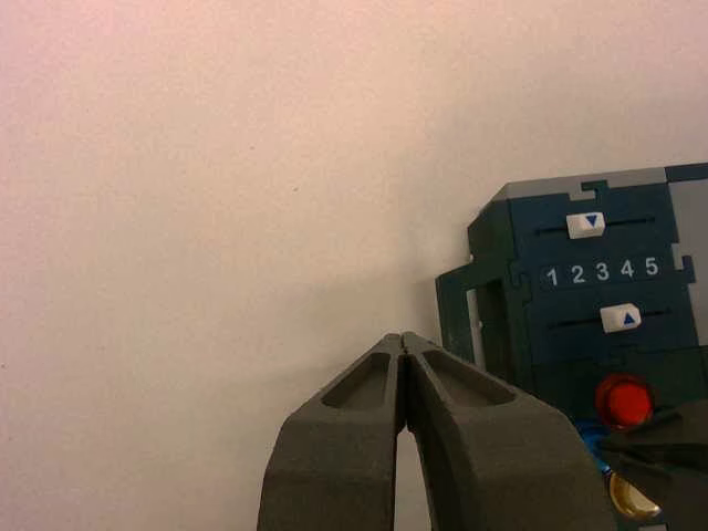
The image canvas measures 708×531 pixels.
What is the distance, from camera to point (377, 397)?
94 millimetres

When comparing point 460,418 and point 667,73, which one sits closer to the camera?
point 460,418

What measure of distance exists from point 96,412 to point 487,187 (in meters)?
0.344

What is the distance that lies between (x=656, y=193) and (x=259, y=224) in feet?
0.897

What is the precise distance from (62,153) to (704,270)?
46.6cm

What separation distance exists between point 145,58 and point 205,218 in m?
0.146

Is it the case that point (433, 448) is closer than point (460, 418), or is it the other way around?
point (460, 418)

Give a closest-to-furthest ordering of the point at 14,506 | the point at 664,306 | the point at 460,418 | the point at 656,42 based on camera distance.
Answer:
the point at 460,418 < the point at 664,306 < the point at 14,506 < the point at 656,42

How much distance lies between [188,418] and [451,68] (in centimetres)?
34.4

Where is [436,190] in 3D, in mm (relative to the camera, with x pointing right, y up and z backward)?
(65, 59, -376)

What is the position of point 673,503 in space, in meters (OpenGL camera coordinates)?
(0.132, -0.099, -0.190)

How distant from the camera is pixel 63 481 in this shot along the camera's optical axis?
1.171 ft

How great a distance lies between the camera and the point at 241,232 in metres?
0.377

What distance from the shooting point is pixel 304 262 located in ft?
1.220

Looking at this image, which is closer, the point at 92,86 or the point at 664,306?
the point at 664,306

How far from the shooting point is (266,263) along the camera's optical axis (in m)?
0.373

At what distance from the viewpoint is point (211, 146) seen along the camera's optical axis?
0.387 meters

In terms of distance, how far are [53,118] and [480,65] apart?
0.350 meters

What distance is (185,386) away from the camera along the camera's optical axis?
1.190 ft

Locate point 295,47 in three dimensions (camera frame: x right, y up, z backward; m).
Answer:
(-0.047, 0.180, -0.396)

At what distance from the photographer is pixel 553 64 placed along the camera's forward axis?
0.386 meters

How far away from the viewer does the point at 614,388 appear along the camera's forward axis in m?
0.261

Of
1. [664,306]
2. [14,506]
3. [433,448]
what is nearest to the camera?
[433,448]
